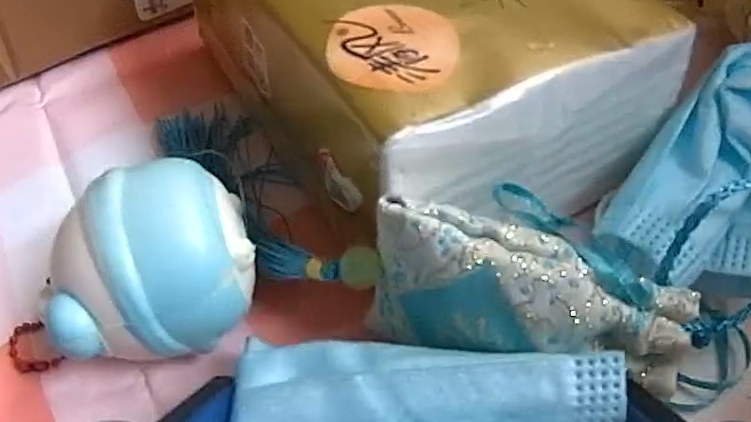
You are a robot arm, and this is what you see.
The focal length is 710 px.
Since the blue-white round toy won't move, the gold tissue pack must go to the left in the image to meet it.
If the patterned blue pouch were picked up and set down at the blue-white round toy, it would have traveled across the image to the left.
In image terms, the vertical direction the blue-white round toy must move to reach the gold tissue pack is up.
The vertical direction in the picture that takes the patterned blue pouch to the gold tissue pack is up.
